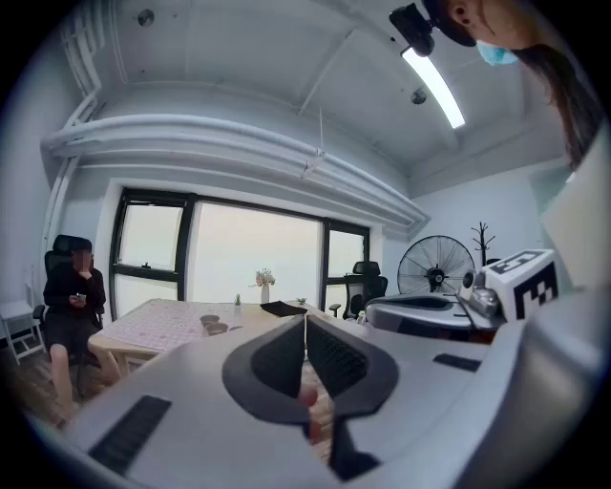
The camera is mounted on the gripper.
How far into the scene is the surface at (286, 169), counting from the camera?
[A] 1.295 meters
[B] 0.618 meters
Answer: [A] 1.295 meters
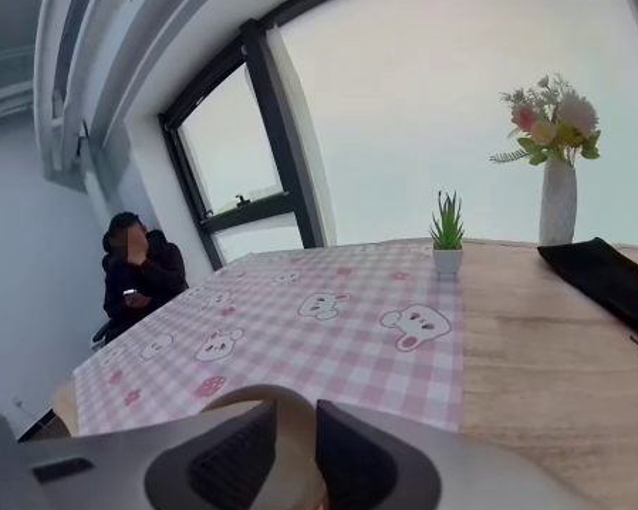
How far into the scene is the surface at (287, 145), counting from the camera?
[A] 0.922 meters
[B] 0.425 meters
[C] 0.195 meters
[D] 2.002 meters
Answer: [A] 0.922 meters
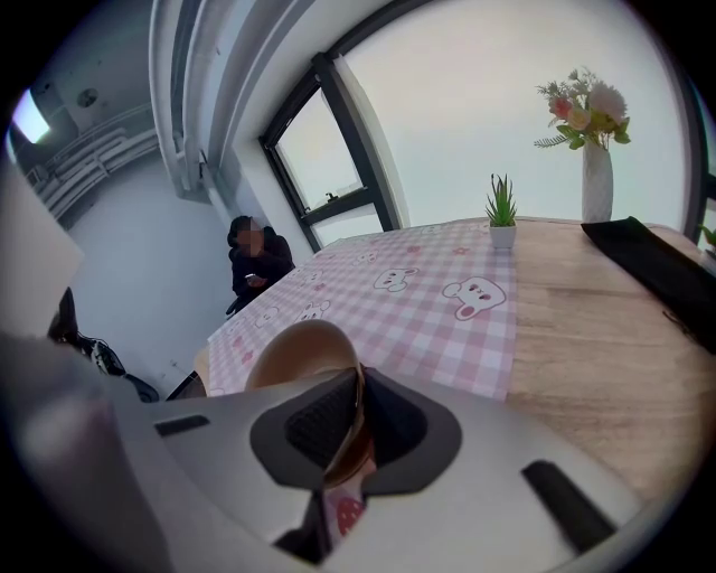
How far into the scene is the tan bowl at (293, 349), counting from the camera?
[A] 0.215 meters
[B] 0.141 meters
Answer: [B] 0.141 meters
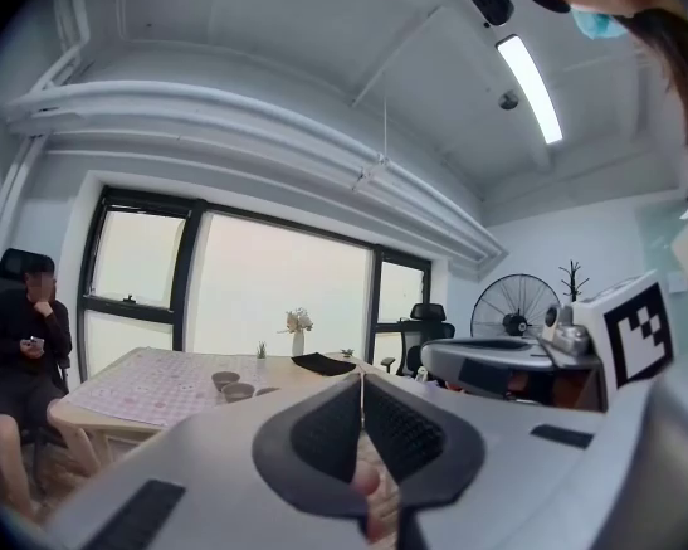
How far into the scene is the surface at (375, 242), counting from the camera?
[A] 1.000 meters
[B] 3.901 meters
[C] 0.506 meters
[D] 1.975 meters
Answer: [D] 1.975 meters
